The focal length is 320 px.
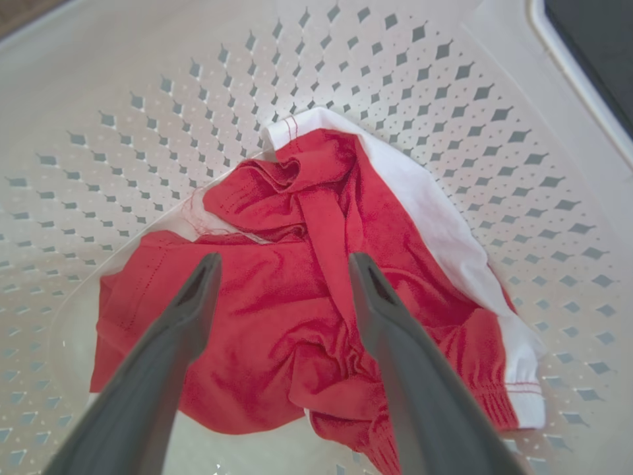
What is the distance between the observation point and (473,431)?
2.28 inches

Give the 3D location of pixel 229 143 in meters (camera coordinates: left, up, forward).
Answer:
(0.050, 0.055, 0.184)

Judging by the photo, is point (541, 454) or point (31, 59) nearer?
point (31, 59)

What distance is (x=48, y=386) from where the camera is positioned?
0.157m

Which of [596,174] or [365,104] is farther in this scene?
[365,104]

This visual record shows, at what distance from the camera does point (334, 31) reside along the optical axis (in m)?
0.146

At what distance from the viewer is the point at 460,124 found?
0.536 ft

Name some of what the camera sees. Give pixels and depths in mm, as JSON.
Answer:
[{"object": "red clothing", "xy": [270, 316], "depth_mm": 183}, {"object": "perforated basket wall", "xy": [59, 164], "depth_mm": 108}]

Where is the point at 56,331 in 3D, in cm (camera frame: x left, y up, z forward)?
(15.4, -5.6, 16.9)

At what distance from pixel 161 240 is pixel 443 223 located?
6.73 inches

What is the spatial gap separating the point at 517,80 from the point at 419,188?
7.1cm

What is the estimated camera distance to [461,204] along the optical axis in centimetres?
19.0

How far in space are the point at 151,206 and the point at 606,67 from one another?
1.033 ft

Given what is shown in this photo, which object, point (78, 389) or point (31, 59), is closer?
point (31, 59)

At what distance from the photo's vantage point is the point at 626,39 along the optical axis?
0.207 metres

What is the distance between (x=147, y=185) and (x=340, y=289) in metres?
0.120

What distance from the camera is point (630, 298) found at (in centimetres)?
13.9

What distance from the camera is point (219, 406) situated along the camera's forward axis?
17.4 cm
